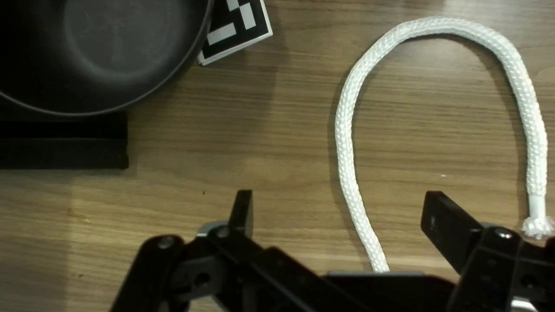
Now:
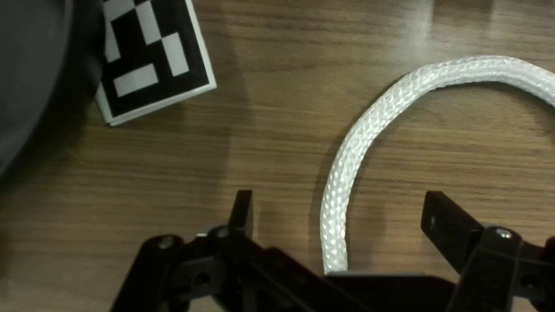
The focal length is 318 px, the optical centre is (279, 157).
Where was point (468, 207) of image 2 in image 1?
[434, 119]
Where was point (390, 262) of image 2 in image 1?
[381, 157]
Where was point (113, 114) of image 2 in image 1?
[205, 57]
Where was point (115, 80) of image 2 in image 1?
[208, 35]
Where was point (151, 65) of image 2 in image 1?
[231, 23]
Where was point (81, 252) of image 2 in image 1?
[182, 147]
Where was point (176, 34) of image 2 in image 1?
[248, 3]
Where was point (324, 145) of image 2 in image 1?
[337, 77]
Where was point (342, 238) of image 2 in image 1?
[349, 136]
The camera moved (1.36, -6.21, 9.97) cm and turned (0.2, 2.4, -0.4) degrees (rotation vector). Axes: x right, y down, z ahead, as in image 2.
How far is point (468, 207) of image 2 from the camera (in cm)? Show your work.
Same point in image 1: (434, 119)
Lens distortion: small
Without the rotation = (434, 119) rotated by (-0.2, -2.4, 0.4) degrees = (418, 122)
Shift in y = 122 - 207 = -85 px
Pixels from centre = 122 - 157 = -35 px
Depth = (focal length * move down - pixels from centre * move ahead) / shift = (318 * (-6.21) - (-35) * 9.97) / (-85) = (-1974.78 - (-348.95)) / (-85) = -1625.83 / (-85) = 19.1 cm
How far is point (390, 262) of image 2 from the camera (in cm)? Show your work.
Same point in image 1: (381, 157)
Lens distortion: small
Without the rotation = (381, 157) rotated by (-0.2, -2.4, 0.4) degrees = (366, 159)
Shift in y = 159 - 262 = -103 px
Pixels from centre = 159 - 157 = 2 px
Depth = (focal length * move down - pixels from centre * move ahead) / shift = (318 * (-6.21) - 2 * 9.97) / (-103) = (-1974.78 - 19.94) / (-103) = -1994.72 / (-103) = 19.4 cm
